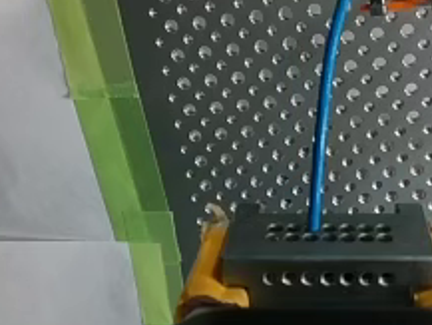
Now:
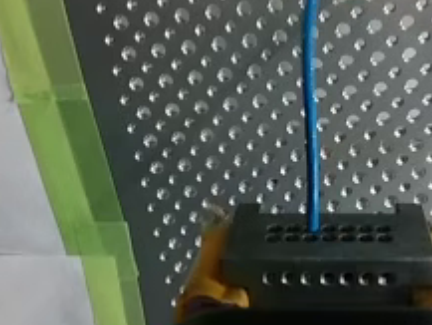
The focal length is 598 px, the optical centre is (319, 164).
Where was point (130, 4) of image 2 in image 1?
[180, 9]
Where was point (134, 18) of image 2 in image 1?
[183, 22]
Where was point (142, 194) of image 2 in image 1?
[187, 185]
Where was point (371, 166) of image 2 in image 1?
[400, 161]
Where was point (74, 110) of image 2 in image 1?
[126, 107]
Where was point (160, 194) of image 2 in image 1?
[203, 185]
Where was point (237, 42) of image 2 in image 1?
[278, 45]
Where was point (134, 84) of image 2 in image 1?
[182, 83]
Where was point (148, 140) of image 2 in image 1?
[193, 135]
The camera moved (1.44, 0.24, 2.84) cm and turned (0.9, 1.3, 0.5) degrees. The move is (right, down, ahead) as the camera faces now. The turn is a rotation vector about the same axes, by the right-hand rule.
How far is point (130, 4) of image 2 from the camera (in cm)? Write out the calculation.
Match in image 1: (180, 9)
Lens distortion: small
With the camera's turn undone = (180, 9) rotated by (-0.9, -1.3, -0.5) degrees = (165, 19)
Shift in x = 165 - 130 = 35 px
Pixels from centre = 165 - 319 = -154 px
Depth = (focal length * move right - pixels from centre * move ahead) / shift = (598 * 1.44 - (-154) * 2.84) / 35 = (861.12 - (-437.36)) / 35 = 1298.48 / 35 = 37.1 cm
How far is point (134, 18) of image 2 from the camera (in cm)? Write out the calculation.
Match in image 1: (183, 22)
Lens distortion: small
With the camera's turn undone = (183, 22) rotated by (-0.9, -1.3, -0.5) degrees = (168, 32)
Shift in x = 168 - 134 = 34 px
Pixels from centre = 168 - 319 = -151 px
Depth = (focal length * move right - pixels from centre * move ahead) / shift = (598 * 1.44 - (-151) * 2.84) / 34 = (861.12 - (-428.84)) / 34 = 1289.96 / 34 = 37.9 cm
